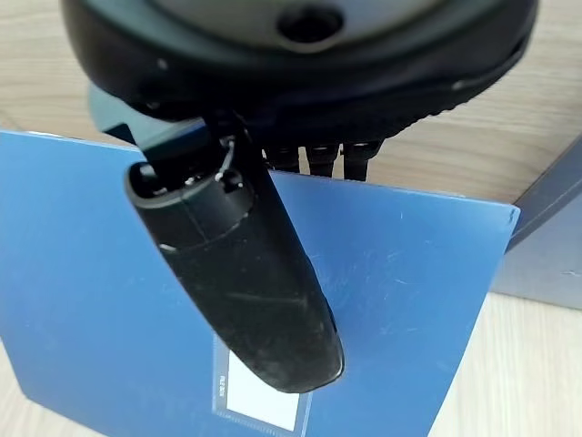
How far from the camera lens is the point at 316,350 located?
0.285ft

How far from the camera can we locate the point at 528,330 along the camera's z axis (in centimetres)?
23.7

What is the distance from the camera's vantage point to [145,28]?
0.04 metres

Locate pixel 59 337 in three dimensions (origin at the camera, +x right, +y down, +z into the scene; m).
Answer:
(-0.153, 0.073, 0.182)

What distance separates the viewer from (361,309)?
12.0cm

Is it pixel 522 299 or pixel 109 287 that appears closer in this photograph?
pixel 109 287

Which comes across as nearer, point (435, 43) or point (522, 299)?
point (435, 43)

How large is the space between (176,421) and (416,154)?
247 millimetres

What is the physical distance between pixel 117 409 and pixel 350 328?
0.19m

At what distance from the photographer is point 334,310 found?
124 millimetres

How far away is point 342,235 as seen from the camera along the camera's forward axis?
0.11 metres

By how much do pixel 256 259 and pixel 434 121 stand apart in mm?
164

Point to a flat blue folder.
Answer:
[382,274]

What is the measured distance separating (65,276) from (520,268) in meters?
0.32

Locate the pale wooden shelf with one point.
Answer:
(510, 108)

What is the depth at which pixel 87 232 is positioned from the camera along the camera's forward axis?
143mm

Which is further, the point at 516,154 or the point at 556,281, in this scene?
the point at 556,281

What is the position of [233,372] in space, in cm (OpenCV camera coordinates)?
(-3.2, 8.2, 15.5)

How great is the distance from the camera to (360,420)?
0.15 meters
